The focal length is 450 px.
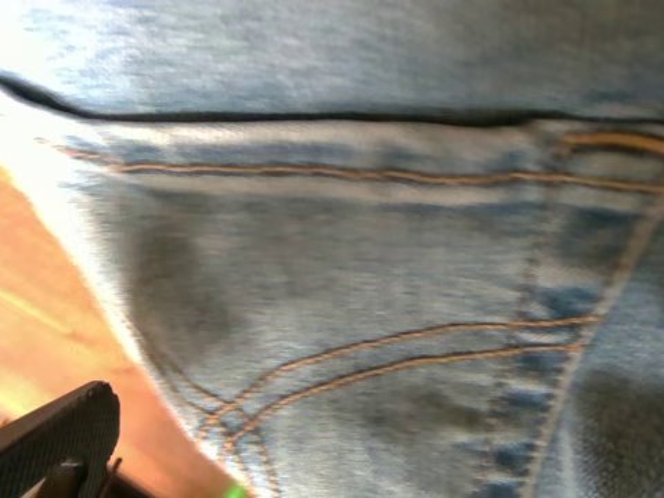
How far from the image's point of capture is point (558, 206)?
0.095 metres

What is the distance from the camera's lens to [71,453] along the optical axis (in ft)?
0.263

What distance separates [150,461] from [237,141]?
28.6 cm

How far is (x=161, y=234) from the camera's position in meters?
0.139

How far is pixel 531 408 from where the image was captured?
12.0 centimetres

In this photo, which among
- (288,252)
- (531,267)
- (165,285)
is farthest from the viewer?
(165,285)

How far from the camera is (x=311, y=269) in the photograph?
4.94 inches

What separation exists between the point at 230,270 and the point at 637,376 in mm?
109

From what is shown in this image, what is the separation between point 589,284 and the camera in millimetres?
101

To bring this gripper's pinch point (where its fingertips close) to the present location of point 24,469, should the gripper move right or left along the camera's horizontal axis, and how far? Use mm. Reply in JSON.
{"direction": "left", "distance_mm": 47}

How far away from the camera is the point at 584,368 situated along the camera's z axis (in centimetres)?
10.9

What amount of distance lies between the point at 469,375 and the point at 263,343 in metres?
0.063

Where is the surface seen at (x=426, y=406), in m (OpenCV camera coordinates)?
(0.028, 0.046, 0.132)

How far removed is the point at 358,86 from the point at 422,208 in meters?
0.031

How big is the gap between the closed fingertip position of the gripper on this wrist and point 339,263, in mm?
40

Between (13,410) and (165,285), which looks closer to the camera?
(165,285)

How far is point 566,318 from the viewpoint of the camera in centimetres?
10.5

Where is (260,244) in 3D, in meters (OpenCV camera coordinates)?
(-0.020, -0.001, 0.127)

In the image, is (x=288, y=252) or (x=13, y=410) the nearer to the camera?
(x=288, y=252)

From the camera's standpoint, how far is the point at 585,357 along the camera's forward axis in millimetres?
108

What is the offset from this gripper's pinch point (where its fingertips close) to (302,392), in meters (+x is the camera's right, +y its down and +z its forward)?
(-0.009, 0.013, 0.051)

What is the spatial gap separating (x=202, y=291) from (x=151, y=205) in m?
0.031

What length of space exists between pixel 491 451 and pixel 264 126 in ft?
0.368

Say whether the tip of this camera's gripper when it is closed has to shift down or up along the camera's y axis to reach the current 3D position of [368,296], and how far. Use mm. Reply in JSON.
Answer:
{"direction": "up", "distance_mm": 21}

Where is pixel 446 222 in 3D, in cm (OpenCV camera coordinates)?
(2.7, -0.6, 10.5)

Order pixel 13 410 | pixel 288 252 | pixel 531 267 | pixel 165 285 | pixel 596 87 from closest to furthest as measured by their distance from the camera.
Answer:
pixel 596 87 → pixel 531 267 → pixel 288 252 → pixel 165 285 → pixel 13 410

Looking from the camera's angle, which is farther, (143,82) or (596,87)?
(143,82)
